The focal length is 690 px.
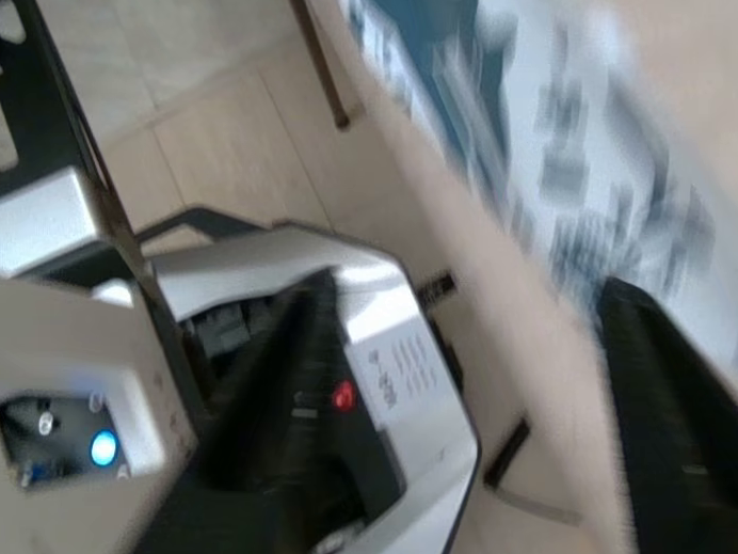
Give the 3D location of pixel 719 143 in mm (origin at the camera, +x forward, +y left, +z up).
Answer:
(260, -135, 52)

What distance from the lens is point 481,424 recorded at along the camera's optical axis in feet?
3.322

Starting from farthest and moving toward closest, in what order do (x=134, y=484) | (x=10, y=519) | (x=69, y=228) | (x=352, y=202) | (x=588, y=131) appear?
(x=352, y=202)
(x=69, y=228)
(x=134, y=484)
(x=10, y=519)
(x=588, y=131)

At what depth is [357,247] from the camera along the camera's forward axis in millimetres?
826

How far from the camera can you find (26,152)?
1.639ft

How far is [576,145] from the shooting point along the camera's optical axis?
162 mm

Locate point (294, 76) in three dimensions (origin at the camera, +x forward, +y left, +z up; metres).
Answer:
(1.170, 0.121, 0.332)

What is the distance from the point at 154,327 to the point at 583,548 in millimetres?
759

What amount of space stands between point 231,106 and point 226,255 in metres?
0.417

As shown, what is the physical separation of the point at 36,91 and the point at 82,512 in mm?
332

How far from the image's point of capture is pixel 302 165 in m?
1.139

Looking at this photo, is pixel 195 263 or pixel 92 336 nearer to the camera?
pixel 92 336

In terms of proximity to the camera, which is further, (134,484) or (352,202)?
(352,202)

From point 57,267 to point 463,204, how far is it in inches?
12.44

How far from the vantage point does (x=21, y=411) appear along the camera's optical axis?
48.0cm

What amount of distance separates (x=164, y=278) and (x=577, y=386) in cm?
67.9

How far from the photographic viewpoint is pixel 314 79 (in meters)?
1.162

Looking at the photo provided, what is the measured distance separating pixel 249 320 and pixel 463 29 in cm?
73.9

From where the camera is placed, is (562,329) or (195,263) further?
(195,263)

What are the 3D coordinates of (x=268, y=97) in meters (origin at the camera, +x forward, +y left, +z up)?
(1.173, 0.165, 0.297)

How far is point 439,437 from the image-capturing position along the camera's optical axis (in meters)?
0.764

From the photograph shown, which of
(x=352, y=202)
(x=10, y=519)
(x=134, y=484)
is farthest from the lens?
(x=352, y=202)

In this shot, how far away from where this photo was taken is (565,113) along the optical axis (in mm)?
159
